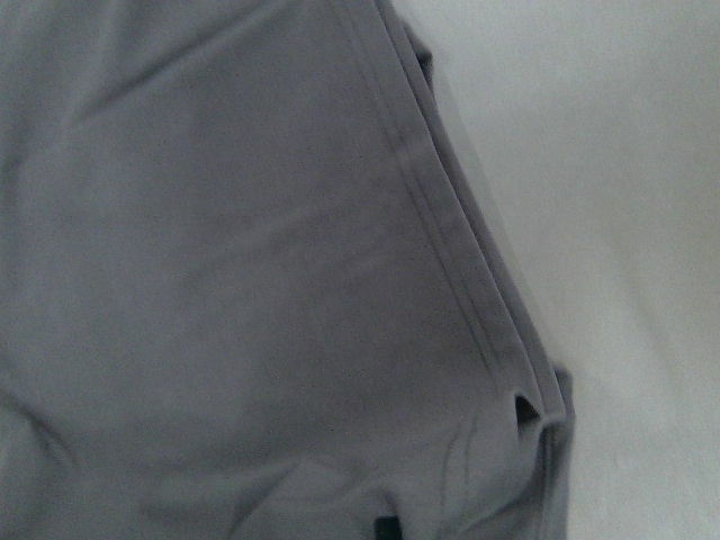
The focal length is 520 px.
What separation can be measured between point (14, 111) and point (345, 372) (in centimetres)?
25.6

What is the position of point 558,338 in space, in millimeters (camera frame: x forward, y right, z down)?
(252, 95, 34)

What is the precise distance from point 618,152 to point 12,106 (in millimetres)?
341

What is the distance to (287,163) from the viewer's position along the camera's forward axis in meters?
0.274

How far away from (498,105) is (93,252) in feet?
0.789

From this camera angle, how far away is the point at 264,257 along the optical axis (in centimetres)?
27.6

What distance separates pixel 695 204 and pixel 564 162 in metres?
0.060

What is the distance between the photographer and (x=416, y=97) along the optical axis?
0.260 meters

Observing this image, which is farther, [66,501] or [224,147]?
[66,501]

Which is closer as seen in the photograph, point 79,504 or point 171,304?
point 171,304

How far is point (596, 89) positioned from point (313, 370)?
0.193m

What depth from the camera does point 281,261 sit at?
0.899 ft

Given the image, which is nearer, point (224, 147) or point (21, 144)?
point (224, 147)

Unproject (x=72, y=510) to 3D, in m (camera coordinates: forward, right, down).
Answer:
(0.319, -0.178, 0.149)

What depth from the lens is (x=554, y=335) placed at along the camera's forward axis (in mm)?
252

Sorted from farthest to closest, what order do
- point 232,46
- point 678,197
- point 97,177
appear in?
point 97,177 > point 232,46 > point 678,197

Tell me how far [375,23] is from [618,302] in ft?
0.596

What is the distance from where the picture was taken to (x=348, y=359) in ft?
0.864

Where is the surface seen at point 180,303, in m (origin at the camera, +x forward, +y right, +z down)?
(0.290, -0.101, 0.019)

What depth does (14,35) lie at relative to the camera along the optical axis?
1.015ft

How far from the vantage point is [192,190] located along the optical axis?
0.288 m

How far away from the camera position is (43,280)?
1.042ft

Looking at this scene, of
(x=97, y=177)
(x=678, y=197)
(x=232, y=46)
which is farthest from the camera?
(x=97, y=177)
